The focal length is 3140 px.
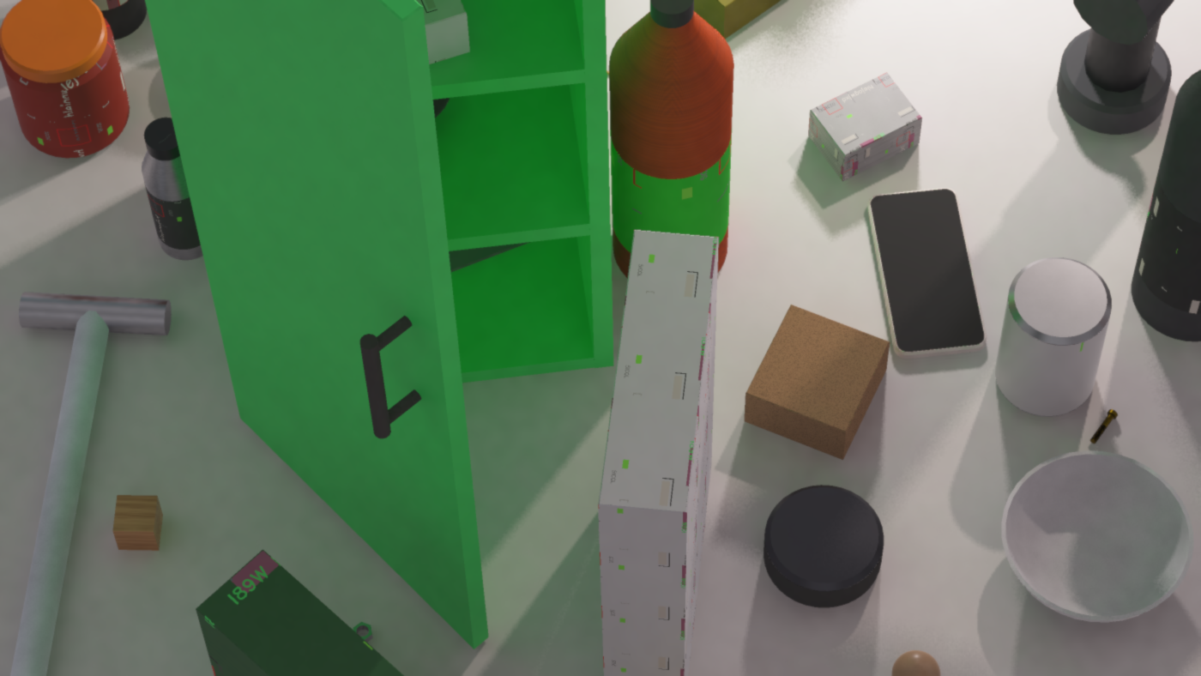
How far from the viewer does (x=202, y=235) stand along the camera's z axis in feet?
6.921

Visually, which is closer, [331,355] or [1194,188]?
[331,355]

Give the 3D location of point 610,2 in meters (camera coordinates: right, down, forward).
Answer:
(0.008, -0.270, 2.526)

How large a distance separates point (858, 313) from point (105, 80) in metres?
0.599

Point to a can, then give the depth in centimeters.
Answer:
[1053, 336], 222.8 centimeters

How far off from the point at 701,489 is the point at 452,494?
195 mm

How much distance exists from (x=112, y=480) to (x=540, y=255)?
0.363 m

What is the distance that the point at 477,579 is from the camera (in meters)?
2.147

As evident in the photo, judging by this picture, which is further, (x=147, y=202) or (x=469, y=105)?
(x=147, y=202)

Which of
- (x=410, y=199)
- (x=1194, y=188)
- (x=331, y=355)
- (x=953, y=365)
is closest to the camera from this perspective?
(x=410, y=199)

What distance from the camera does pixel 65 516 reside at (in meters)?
2.264

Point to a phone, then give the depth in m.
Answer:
[926, 273], 2.377 m

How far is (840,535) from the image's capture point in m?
2.232

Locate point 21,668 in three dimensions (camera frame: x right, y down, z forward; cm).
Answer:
(-40.5, 23.1, 219.9)

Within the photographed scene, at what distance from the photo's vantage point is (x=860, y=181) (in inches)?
95.74

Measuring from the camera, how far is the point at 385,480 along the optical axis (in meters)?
2.135

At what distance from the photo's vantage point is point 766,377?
7.522 ft

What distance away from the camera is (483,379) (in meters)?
2.343

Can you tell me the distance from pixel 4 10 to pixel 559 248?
1.673ft
